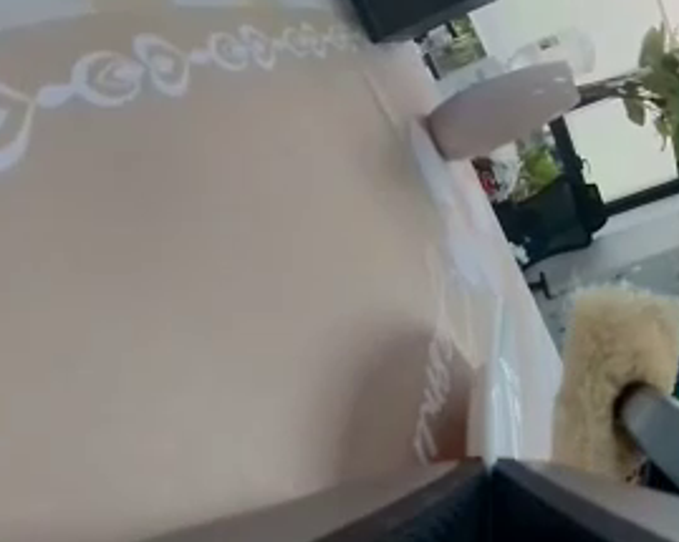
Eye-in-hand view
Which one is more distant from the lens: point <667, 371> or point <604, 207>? point <604, 207>
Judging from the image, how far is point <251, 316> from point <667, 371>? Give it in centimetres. 16.2
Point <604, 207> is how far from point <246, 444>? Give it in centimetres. 260.0
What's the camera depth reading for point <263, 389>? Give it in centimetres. 9.8
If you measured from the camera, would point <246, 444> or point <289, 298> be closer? point <246, 444>
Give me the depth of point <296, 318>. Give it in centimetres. 11.6
